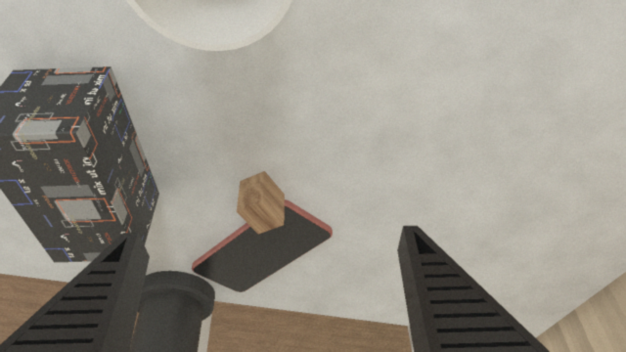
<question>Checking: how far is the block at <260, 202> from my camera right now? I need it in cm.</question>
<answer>approximately 38.1 cm</answer>
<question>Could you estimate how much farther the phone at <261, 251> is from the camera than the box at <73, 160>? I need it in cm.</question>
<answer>approximately 18.2 cm</answer>
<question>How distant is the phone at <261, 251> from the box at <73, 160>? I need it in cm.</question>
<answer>approximately 22.4 cm</answer>
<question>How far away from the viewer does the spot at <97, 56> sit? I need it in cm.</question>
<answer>approximately 32.3 cm</answer>
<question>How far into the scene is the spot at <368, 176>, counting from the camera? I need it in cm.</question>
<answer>approximately 41.4 cm</answer>
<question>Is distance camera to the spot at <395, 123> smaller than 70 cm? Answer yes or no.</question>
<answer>yes</answer>
